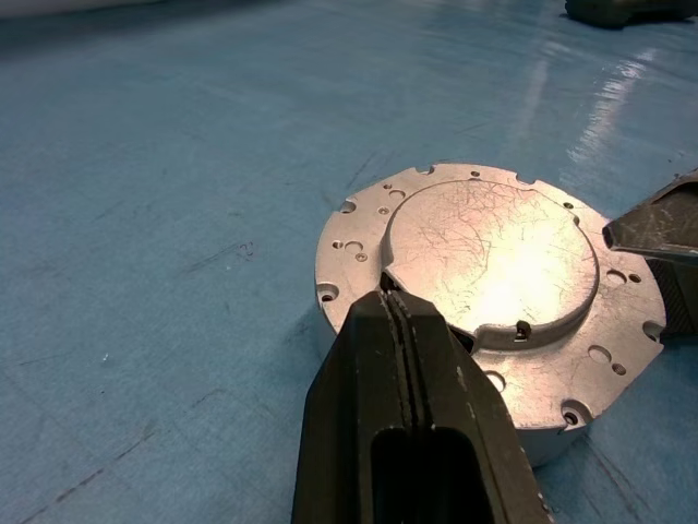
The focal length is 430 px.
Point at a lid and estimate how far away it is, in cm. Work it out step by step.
Location: (491, 255)
Endpoints: (352, 195), (630, 382)
Span in pixels = √((630 - 352)² + (382 - 195)²) = 335 px
Real span ≈ 9.2 cm
Depth = focal length × real span / span in pixels = 430 × 9.2 / 335 = 11.8 cm
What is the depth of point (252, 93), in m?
0.301
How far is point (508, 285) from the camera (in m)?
0.107
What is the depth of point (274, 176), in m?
0.221
